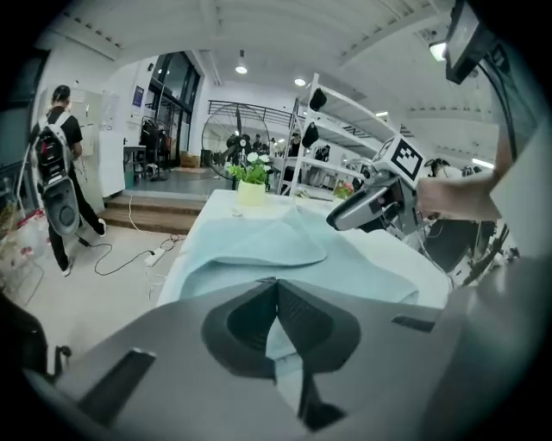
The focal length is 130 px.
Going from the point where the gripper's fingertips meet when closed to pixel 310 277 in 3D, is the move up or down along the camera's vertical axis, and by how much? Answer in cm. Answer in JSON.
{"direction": "down", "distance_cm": 4.2}

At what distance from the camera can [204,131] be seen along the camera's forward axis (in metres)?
0.928

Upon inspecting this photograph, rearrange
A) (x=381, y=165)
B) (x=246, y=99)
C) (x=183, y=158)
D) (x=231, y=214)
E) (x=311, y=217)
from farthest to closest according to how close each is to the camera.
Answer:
(x=246, y=99) > (x=183, y=158) > (x=311, y=217) > (x=231, y=214) > (x=381, y=165)

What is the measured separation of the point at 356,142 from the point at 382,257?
5.677 ft

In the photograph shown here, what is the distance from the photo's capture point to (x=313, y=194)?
1516 millimetres

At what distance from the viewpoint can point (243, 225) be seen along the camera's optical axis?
315mm

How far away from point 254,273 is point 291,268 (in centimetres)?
6.2

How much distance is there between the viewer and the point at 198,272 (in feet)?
0.529

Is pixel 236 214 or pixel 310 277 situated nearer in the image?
pixel 310 277

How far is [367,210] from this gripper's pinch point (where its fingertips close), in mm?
165

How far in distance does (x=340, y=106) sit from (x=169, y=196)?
2.788m

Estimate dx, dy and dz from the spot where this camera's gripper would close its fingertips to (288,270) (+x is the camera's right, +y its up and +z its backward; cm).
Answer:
(1.3, -3.3, -9.0)

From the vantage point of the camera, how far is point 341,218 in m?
0.198

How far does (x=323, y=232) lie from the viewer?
345 millimetres

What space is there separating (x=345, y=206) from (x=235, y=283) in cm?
23.9

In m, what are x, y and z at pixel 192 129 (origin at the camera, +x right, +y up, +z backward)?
(-3.834, 4.098, -4.736)

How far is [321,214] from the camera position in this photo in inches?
19.41

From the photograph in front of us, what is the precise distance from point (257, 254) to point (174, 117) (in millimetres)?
5988

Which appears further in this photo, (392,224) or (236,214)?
(236,214)

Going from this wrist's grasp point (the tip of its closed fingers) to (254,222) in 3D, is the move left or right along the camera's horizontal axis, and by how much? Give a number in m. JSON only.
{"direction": "left", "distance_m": 0.063}

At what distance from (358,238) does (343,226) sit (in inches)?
8.84

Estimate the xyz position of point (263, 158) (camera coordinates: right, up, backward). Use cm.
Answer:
(-4.2, 20.8, -43.3)

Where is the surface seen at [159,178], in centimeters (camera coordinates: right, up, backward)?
(-269.0, 91.2, -237.1)

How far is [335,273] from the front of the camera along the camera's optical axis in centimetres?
20.7

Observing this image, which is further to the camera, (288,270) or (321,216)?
(321,216)

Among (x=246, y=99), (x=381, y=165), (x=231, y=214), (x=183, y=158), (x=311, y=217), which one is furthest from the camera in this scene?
(x=246, y=99)

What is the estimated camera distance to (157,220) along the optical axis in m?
1.292
